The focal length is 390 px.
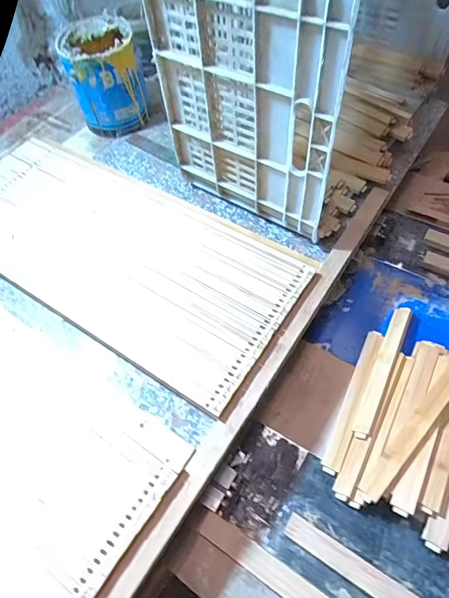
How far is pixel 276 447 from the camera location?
1.964 ft

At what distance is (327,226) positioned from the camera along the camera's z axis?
67.1cm

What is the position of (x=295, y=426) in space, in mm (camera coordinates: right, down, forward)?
(112, 202, 611)

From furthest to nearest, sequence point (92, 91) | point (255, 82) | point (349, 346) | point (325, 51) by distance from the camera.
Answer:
point (92, 91) > point (349, 346) > point (255, 82) > point (325, 51)

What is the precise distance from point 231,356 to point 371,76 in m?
0.734

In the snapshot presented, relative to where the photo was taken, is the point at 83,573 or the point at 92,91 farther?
the point at 92,91

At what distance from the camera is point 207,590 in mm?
495

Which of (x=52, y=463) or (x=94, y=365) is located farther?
(x=94, y=365)

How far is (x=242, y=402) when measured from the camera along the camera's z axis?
0.533 m

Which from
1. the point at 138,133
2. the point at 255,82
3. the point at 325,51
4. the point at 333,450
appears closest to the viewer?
the point at 325,51

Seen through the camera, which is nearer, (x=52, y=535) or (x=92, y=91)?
(x=52, y=535)

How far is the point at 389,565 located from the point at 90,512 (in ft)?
1.289

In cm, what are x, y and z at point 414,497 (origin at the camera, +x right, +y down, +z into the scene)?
(25.5, 26.7, 51.8)

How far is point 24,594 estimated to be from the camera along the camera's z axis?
423mm

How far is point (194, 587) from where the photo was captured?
1.638ft

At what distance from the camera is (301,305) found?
0.599 metres

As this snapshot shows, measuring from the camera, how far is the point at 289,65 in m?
0.448

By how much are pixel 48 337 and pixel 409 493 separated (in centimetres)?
57.5

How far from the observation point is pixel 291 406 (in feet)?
2.074

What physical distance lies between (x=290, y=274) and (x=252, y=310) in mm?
92

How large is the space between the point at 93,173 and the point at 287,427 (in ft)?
1.996

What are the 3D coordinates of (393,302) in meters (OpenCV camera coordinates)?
(0.314, 0.006, 0.720)

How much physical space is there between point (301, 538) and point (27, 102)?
1120mm
